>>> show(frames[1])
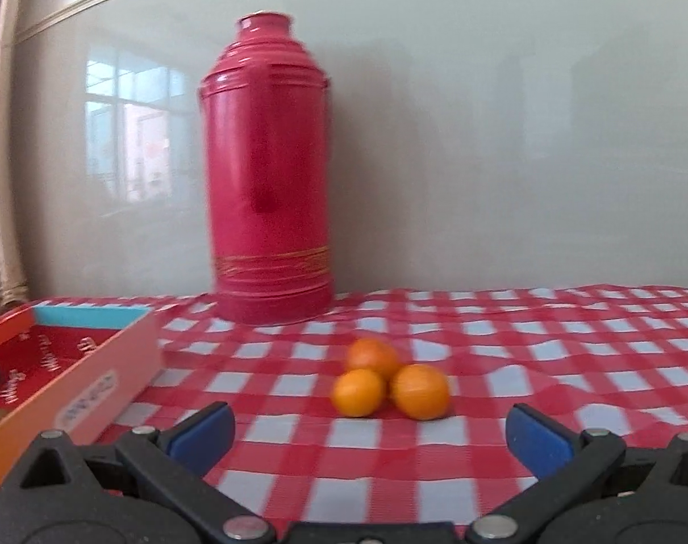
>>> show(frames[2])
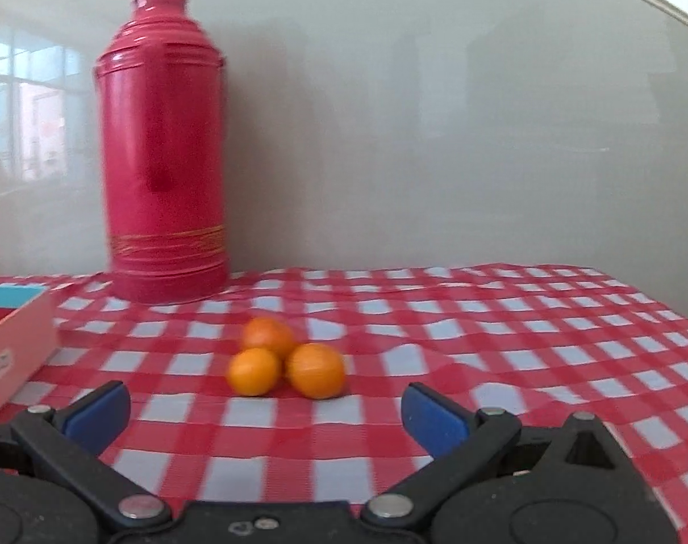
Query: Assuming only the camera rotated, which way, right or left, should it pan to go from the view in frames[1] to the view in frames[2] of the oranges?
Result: Right
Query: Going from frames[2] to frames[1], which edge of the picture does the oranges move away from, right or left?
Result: Left
